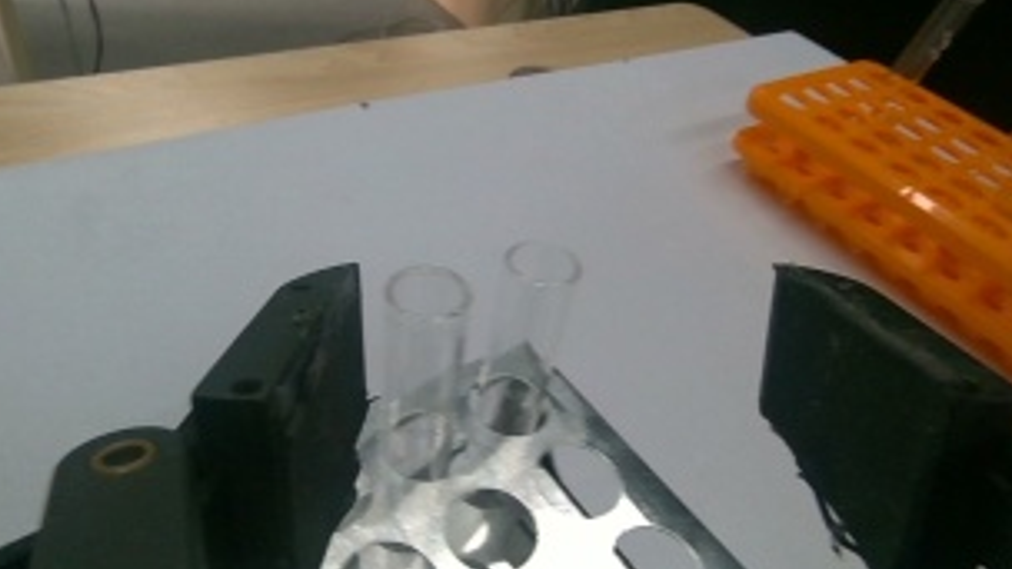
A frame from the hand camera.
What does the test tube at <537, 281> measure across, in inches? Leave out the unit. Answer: 0.5
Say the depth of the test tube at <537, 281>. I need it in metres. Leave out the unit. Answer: 0.140
